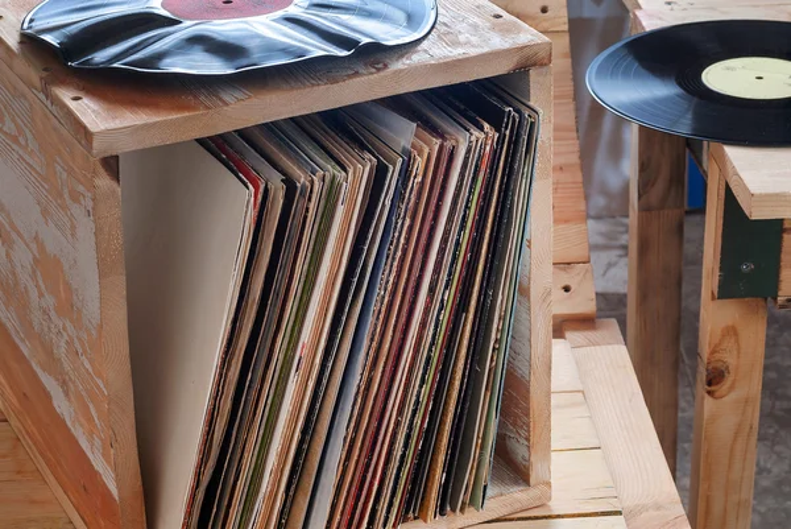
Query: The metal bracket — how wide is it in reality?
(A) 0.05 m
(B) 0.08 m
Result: A
